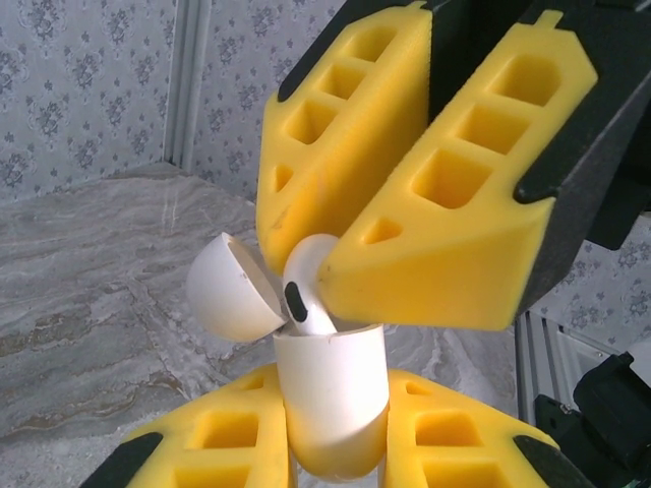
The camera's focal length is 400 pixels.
depth from camera for the spot at (x=385, y=296)
(Unit: centimeters) Return JSON.

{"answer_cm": 7.0}

depth from camera for the spot at (x=234, y=322)
(Unit: centimeters) Return JSON.

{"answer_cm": 7.2}

depth from camera for the spot at (x=177, y=109)
(Unit: centimeters) Return JSON.

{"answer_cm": 77.4}

depth from camera for the spot at (x=545, y=16)
(Unit: centimeters) Return JSON.

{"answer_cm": 7.4}

depth from camera for the spot at (x=608, y=256)
(Unit: centimeters) Return JSON.

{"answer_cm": 62.0}

